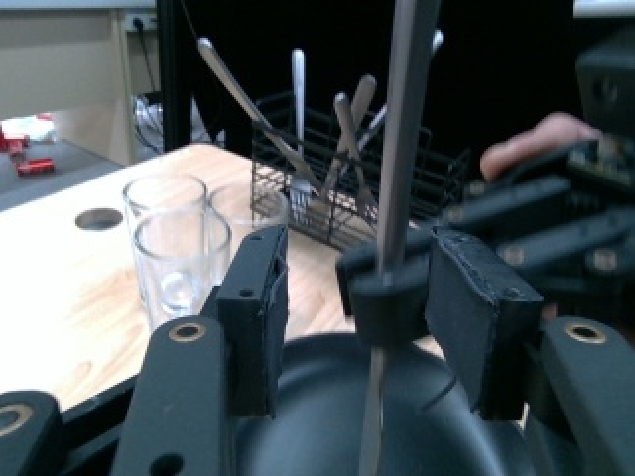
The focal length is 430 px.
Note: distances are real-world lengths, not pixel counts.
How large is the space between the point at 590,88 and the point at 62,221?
1.630 ft

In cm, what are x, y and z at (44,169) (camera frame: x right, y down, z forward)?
(-119.6, -30.0, 188.2)

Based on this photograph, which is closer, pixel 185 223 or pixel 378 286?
pixel 378 286

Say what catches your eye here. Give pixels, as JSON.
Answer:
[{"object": "knife", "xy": [403, 139]}]

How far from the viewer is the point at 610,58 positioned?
0.442 feet

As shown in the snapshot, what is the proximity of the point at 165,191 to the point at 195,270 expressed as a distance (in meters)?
0.113

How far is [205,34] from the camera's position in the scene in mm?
1418

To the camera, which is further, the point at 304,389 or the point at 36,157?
the point at 36,157

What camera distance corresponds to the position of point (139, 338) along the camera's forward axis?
1.145 feet

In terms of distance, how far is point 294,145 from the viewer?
1.466 ft

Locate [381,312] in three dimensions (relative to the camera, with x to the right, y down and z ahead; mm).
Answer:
(18, 21, 119)

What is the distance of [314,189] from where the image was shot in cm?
48.2

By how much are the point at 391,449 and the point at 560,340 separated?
25.4 centimetres

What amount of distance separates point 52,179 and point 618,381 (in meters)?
2.149

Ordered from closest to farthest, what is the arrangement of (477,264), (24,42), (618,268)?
(477,264) → (618,268) → (24,42)

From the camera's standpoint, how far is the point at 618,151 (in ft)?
0.484

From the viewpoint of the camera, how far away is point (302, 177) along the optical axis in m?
0.480

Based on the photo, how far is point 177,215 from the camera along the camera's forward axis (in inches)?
12.27
